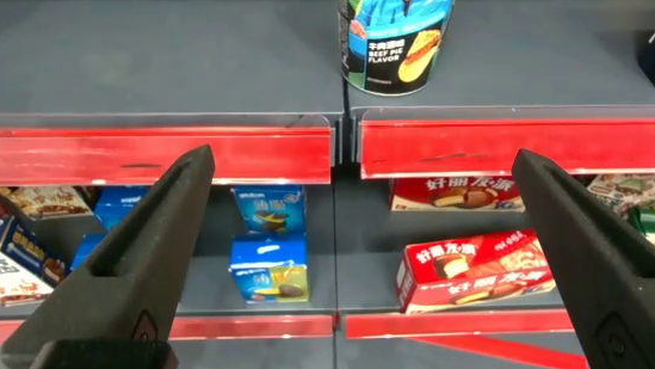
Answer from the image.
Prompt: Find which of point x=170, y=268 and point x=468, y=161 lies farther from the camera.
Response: point x=468, y=161

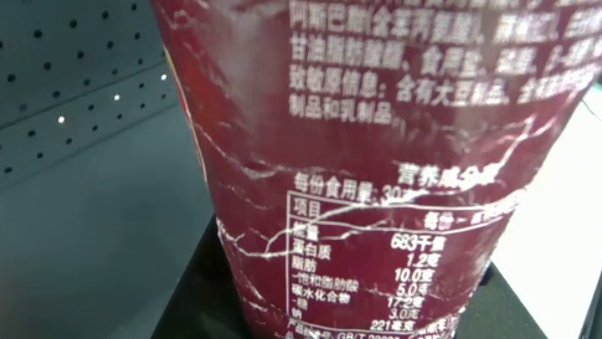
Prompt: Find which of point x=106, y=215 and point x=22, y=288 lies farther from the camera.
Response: point x=106, y=215

